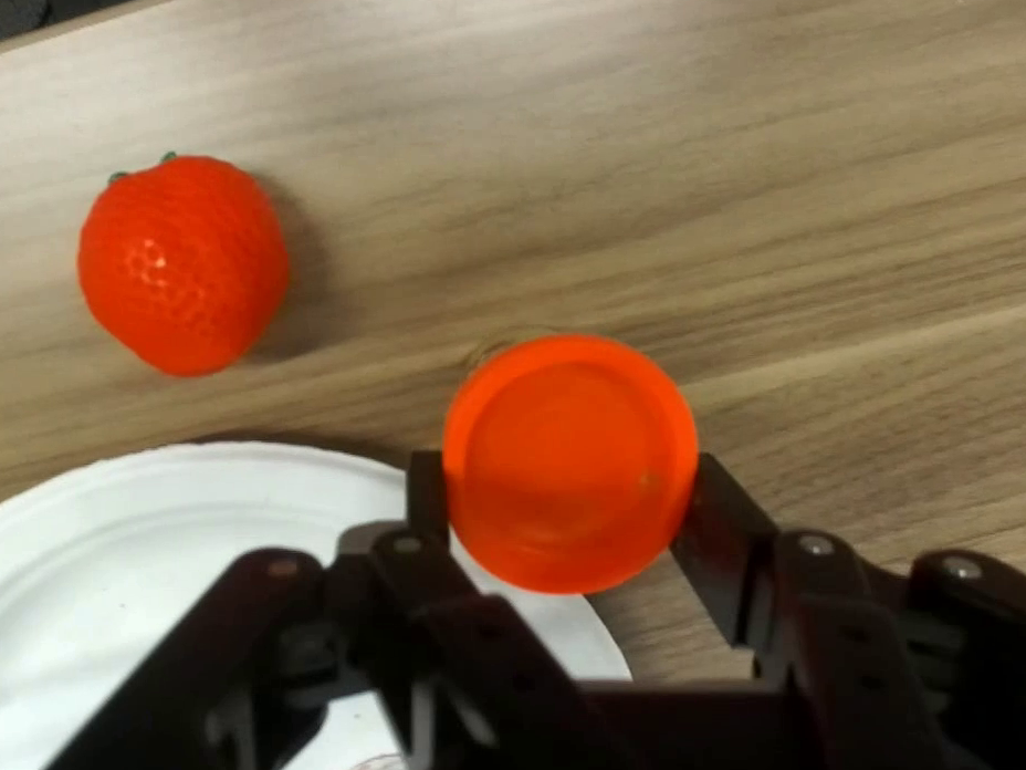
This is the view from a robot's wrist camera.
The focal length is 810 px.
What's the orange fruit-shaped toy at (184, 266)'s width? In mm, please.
It's about 43 mm across.
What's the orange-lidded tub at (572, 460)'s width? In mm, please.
It's about 49 mm across.
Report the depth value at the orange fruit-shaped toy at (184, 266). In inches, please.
It's about 6.2 in away.
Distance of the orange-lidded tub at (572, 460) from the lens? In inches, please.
The camera is 6.3 in from the orange-lidded tub at (572, 460).
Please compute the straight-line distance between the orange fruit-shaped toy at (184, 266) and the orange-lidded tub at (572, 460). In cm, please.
Just about 8.5 cm.
